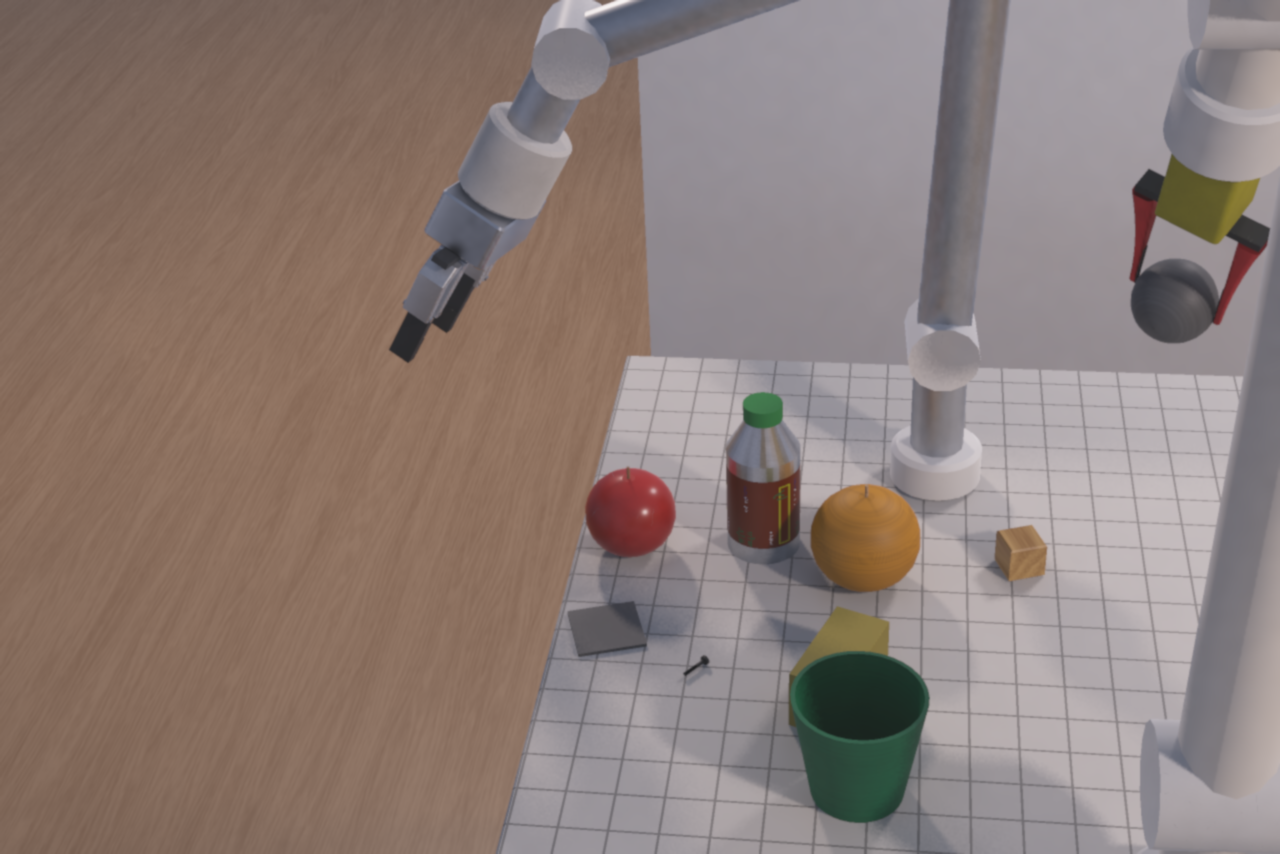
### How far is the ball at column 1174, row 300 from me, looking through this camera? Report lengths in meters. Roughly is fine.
about 1.2m

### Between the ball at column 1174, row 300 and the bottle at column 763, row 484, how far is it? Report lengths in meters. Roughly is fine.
about 0.3m

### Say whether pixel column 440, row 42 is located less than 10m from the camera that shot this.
yes

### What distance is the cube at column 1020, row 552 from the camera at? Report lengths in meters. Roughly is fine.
about 1.4m

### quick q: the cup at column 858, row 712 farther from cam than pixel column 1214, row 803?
yes

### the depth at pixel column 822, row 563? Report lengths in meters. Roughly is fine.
about 1.4m

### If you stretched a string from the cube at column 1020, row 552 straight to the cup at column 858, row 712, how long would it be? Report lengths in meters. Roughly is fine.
about 0.2m

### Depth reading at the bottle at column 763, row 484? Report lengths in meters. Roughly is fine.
about 1.4m

